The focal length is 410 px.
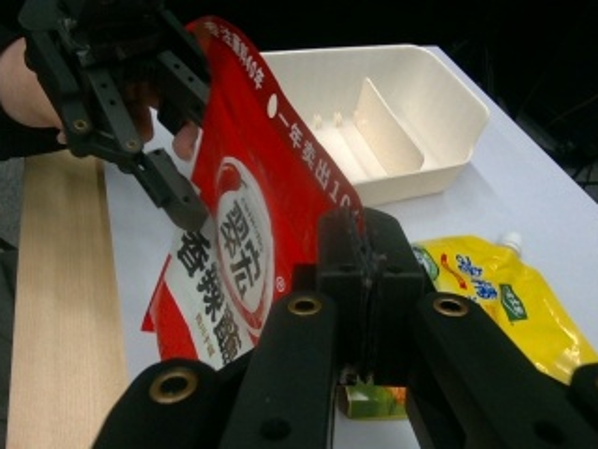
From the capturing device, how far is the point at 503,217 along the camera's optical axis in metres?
0.412

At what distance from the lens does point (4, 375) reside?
0.967 feet

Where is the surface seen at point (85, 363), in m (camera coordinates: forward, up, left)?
(0.293, -0.099, 0.152)

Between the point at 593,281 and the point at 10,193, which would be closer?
the point at 593,281

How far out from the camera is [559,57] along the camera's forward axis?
1290mm

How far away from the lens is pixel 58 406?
275mm

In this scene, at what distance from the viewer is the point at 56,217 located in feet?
1.209

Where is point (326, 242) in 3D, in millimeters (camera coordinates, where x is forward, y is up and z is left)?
(89, -4, -6)

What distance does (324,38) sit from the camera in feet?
4.756

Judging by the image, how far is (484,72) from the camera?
4.719 feet

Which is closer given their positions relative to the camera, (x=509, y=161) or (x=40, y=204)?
(x=40, y=204)

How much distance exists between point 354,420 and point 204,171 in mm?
191

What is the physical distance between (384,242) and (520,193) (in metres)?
0.420

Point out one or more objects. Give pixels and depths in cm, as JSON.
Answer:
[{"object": "red pouch", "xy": [240, 225], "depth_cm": 17.5}]

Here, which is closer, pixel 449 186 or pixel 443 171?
pixel 443 171

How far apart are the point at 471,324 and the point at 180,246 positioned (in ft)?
0.615

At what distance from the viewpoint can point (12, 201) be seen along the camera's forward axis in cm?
113.5

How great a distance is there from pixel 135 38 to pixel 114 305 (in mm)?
204
